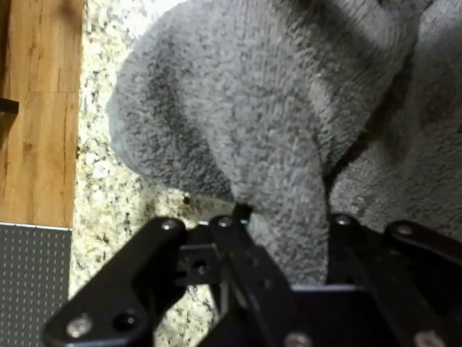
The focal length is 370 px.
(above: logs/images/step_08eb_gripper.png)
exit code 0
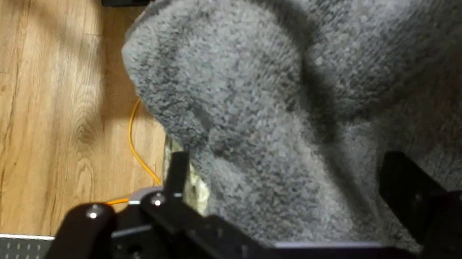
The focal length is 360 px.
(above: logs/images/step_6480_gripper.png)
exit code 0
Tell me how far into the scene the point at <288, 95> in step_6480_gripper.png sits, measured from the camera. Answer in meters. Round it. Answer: Looks like 0.15 meters.
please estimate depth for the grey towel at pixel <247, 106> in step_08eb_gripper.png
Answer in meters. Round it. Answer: 0.13 meters or so.
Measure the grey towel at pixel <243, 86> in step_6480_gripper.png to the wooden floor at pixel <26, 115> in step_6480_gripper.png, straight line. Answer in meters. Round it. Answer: roughly 1.01 meters
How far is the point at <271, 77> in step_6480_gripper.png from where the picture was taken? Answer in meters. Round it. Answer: That's 0.14 meters.
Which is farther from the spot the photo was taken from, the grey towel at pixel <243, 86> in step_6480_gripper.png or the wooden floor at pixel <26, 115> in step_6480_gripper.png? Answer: The wooden floor.
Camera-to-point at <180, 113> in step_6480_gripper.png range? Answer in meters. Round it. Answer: Estimated at 0.17 meters.
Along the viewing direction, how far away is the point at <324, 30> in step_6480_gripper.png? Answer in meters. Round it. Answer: Depth: 0.16 meters.
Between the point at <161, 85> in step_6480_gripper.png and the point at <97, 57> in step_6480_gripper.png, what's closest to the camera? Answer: That would be the point at <161, 85> in step_6480_gripper.png.
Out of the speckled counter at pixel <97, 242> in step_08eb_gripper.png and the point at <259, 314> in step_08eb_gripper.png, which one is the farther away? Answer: The speckled counter at pixel <97, 242> in step_08eb_gripper.png is further.
